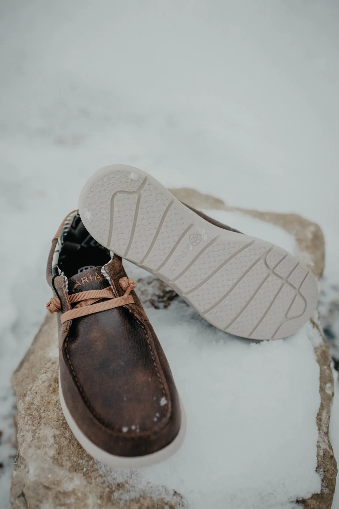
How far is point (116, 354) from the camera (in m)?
0.448
